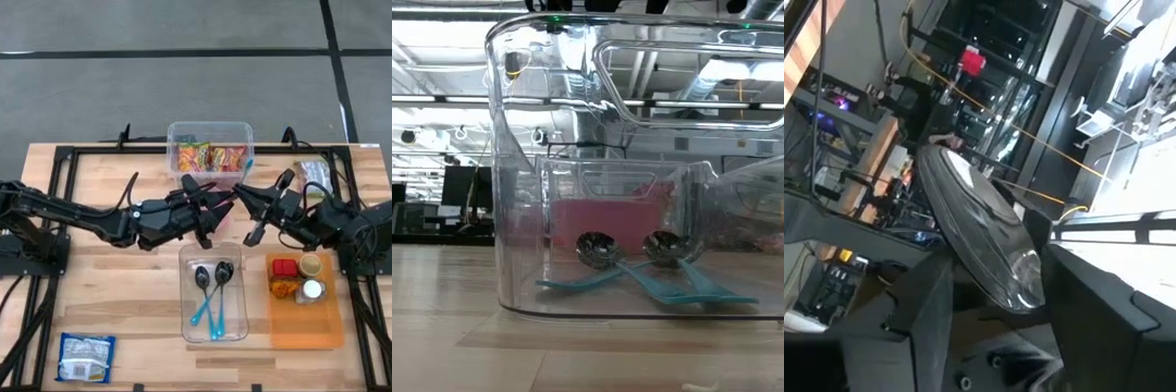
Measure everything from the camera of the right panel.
**Question:** From this vantage point, how far off is the surface at 1046,363?
**Answer:** 0.16 m.

**Question:** Work out how far the surface at 1130,126 is from the camera's viewpoint.
**Answer:** 4.51 m.

**Question:** Given the surface at 1078,23 and the surface at 1126,89, return the one closer to the camera.
**Answer:** The surface at 1126,89.

